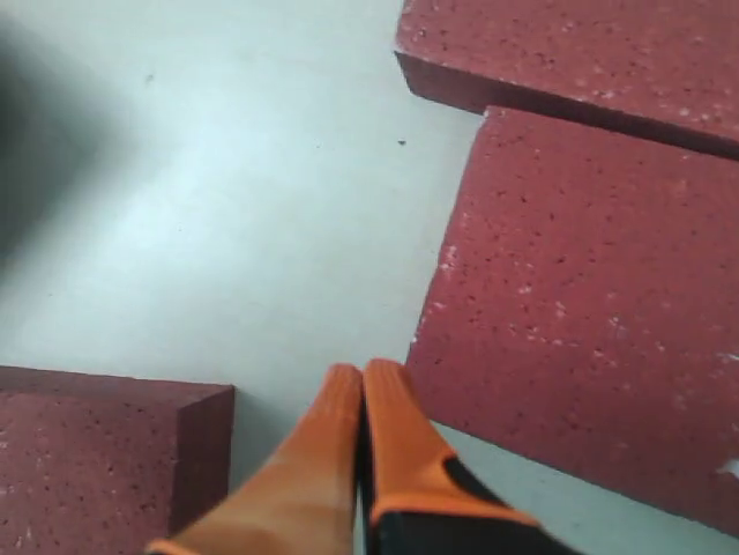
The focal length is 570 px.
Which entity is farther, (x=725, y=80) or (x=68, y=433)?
(x=68, y=433)

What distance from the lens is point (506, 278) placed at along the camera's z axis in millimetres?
212

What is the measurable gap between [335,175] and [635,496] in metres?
0.178

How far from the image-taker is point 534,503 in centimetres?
24.4

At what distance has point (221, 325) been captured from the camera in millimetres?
279

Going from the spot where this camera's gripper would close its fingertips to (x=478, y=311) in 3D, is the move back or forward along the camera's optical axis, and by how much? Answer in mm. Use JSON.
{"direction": "forward", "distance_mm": 94}

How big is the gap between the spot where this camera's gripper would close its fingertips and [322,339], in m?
0.150

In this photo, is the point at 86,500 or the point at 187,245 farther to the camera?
the point at 187,245

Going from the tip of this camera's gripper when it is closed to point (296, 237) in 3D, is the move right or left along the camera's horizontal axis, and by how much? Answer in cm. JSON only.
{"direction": "left", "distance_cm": 3.4}

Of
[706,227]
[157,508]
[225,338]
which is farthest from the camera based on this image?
[225,338]

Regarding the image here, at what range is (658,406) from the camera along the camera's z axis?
0.192 m

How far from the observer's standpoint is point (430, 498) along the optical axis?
0.070 meters

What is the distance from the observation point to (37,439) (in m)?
0.232

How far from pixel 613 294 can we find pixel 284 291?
0.476 feet

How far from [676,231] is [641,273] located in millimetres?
18

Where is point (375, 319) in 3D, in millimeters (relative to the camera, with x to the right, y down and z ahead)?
(4, 30, 263)

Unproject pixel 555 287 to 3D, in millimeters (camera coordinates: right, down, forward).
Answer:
(69, 12, 208)

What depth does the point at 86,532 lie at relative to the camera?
0.229 m

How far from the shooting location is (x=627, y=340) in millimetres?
200

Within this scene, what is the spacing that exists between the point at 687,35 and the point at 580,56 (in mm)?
36

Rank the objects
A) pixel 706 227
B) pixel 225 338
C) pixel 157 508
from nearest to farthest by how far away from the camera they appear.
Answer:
pixel 706 227 < pixel 157 508 < pixel 225 338

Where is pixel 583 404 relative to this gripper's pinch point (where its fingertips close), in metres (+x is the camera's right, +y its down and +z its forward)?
(0.076, 0.021, 0.081)

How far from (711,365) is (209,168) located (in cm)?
23.0

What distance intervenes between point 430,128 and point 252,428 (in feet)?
0.540

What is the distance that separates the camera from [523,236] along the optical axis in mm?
212

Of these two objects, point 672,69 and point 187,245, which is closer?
point 672,69

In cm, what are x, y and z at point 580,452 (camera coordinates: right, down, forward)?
(7.3, 6.9, 19.8)
